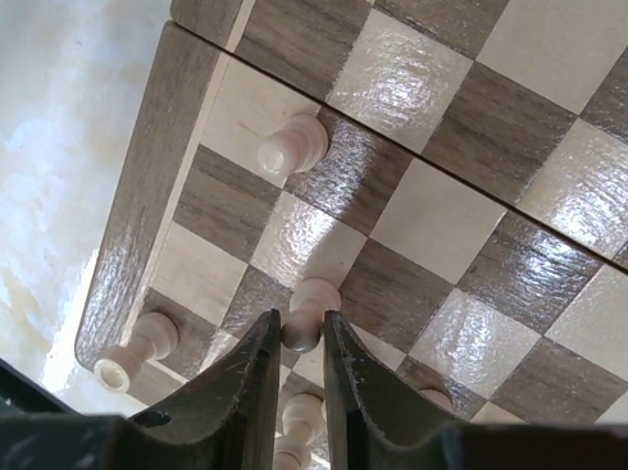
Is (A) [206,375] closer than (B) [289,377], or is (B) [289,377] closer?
(A) [206,375]

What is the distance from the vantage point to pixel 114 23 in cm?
18.3

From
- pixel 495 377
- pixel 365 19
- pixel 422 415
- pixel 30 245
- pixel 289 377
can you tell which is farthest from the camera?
pixel 30 245

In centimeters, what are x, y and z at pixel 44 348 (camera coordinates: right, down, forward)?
(-13.4, 5.7, 24.6)

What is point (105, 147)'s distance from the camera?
20.0cm

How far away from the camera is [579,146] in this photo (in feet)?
0.437

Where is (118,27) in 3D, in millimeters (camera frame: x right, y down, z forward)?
(-70, -75, 183)

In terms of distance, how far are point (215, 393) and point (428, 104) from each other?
97 millimetres

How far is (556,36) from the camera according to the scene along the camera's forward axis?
127 mm

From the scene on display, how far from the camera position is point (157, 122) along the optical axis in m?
0.162

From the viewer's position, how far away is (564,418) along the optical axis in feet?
0.521

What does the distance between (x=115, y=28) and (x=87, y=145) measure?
4.7 cm

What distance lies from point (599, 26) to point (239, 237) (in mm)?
117

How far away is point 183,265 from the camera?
178mm

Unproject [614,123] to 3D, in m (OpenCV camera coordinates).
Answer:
(0.078, -0.029, 0.129)

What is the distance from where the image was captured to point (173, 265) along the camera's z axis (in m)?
0.179

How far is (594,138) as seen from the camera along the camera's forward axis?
0.132 m

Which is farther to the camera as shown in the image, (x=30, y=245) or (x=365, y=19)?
(x=30, y=245)

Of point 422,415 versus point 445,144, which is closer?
point 422,415

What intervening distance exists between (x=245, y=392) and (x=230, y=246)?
9.0 centimetres

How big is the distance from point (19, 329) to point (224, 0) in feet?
0.637

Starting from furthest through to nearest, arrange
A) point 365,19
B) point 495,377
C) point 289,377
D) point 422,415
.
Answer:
point 289,377, point 495,377, point 365,19, point 422,415

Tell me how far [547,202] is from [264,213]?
84 mm
